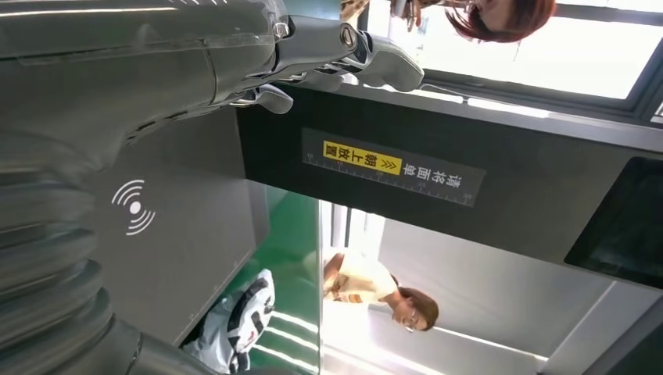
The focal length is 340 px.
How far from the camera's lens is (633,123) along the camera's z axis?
6.184 ft
